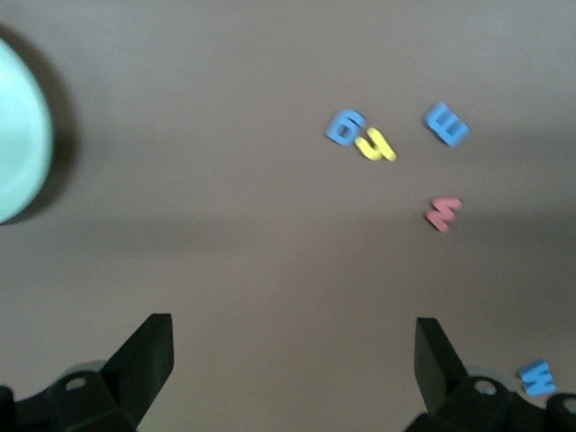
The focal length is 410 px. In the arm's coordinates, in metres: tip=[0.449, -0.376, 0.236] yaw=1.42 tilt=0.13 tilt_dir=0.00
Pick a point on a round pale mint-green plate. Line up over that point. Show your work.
Round pale mint-green plate: at (13, 115)
Spot straight below the gripper: (304, 192)
Offset right in the picture ≈ -0.265 m
Offset up in the picture ≈ 0.081 m
Picture right, in the arm's axes = (cos(yaw), sin(yaw)) = (cos(1.42), sin(1.42)) = (0.150, 0.989)
Picture up, in the arm's axes = (-sin(yaw), cos(yaw)) = (-0.989, 0.150)
Move = offset right × picture right + offset up × picture up = -0.265 × (0.150, 0.989) + 0.081 × (-0.989, 0.150) = (-0.120, -0.250) m
New position = tip + move = (0.449, -0.376) + (-0.120, -0.250) = (0.329, -0.626) m
Distance to move = √((-0.120)² + (-0.250)²) = 0.277 m
Lined up already (within 0.02 m)? 0.277 ≥ 0.02, so no
